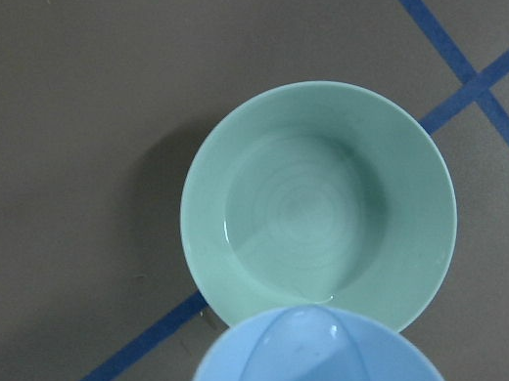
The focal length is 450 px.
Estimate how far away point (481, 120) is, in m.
0.243
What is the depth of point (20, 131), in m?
0.232
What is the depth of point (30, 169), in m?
0.232
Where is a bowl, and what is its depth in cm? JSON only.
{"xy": [319, 197], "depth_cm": 23.4}
